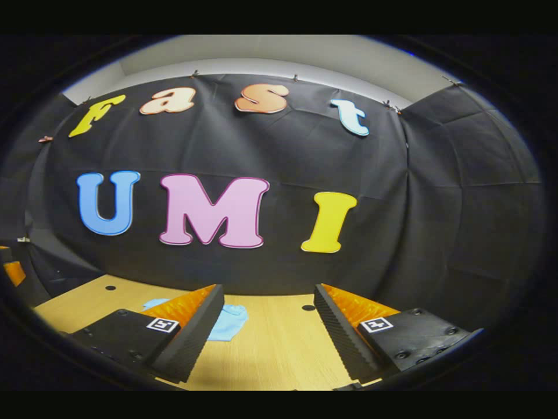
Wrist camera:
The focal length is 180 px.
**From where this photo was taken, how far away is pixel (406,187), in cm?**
It's about 69.4 centimetres away.

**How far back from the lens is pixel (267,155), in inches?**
22.8 inches, roughly.

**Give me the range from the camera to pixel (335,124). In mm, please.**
Estimated at 615 millimetres.

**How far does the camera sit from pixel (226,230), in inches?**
23.0 inches from the camera.

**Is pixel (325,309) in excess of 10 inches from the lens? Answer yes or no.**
No.

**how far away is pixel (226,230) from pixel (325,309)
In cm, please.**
About 52.6 centimetres apart.

